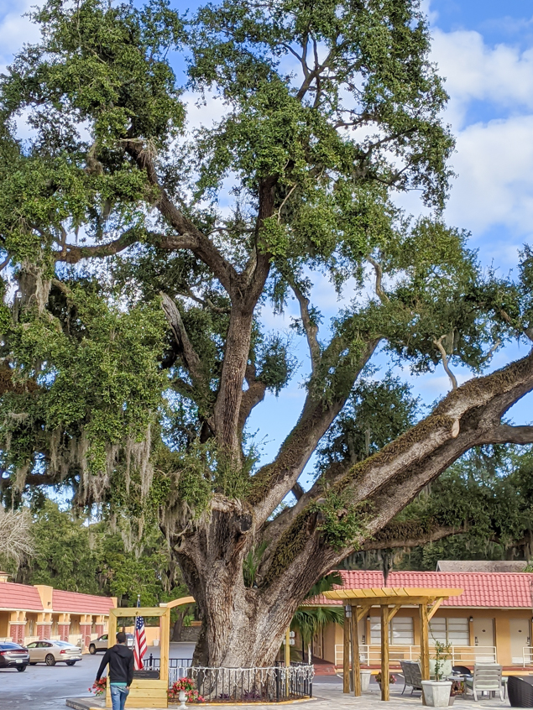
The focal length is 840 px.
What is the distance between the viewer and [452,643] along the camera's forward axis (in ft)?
108

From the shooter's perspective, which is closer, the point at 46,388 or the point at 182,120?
the point at 46,388

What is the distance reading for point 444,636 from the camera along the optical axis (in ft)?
109

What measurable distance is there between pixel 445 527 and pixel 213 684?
645cm

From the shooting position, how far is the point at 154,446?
635 inches

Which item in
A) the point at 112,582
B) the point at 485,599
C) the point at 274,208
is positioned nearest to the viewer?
the point at 274,208

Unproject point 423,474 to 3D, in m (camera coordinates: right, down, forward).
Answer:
(3.36, 2.56, 18.05)

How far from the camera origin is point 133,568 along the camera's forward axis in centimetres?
6829

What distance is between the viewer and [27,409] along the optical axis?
15.1 m

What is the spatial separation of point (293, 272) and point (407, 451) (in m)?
4.94

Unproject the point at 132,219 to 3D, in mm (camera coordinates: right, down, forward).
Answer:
(-2708, -2734, 16922)

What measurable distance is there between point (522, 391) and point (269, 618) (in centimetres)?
730

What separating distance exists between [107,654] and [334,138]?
432 inches

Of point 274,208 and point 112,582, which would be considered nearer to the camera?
point 274,208

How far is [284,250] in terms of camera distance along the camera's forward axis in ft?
55.1

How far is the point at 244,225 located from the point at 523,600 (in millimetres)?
19818

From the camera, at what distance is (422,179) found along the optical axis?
815 inches

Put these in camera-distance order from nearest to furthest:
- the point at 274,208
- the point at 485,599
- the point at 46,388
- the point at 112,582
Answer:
the point at 46,388
the point at 274,208
the point at 485,599
the point at 112,582

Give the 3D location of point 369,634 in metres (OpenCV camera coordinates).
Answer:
(4.06, 10.96, 33.17)

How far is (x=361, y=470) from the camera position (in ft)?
58.4

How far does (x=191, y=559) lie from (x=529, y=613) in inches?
784

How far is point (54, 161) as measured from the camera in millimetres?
16331
